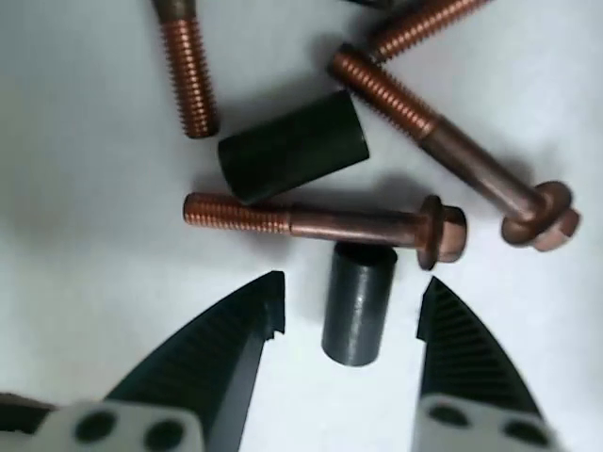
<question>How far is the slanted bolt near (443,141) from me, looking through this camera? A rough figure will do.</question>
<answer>Looks like 10 cm.</answer>
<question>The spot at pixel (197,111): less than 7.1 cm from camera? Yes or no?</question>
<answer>no</answer>
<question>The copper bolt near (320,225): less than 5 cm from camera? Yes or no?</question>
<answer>no</answer>
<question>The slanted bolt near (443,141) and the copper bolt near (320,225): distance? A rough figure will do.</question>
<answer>It comes to 4 cm.</answer>
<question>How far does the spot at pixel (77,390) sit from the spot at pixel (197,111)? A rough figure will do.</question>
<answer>Around 11 cm.</answer>
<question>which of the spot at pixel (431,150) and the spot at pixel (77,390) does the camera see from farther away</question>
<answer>The spot at pixel (77,390) is the farther one.</answer>
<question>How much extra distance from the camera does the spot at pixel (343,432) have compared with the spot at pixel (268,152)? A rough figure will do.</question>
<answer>About 6 cm further away.</answer>
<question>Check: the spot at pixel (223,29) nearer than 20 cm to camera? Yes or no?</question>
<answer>yes</answer>
